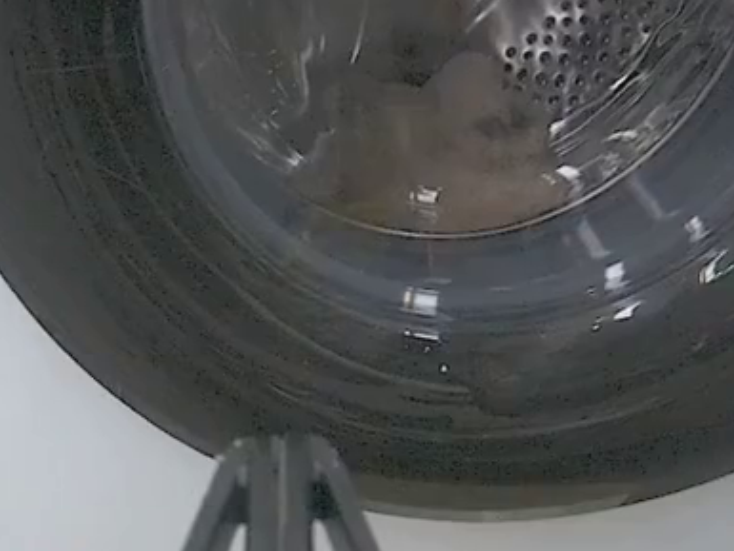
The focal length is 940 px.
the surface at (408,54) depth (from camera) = 461 mm
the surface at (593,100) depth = 468 mm
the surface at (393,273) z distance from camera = 493 mm
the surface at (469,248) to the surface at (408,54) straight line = 102 mm
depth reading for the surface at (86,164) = 420 mm
